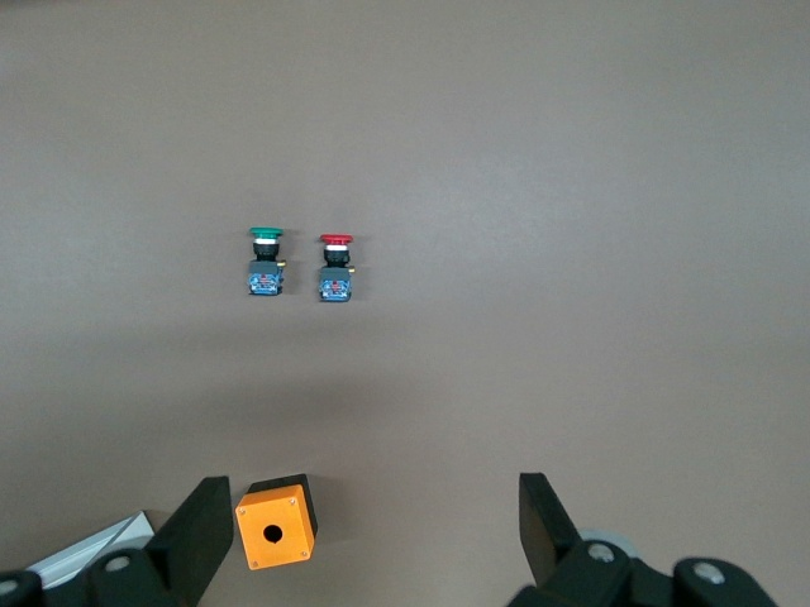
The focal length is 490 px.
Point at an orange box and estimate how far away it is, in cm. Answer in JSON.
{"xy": [276, 521], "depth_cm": 56.0}
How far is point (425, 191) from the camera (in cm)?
58.9
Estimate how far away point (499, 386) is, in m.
0.614
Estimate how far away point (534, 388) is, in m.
0.615
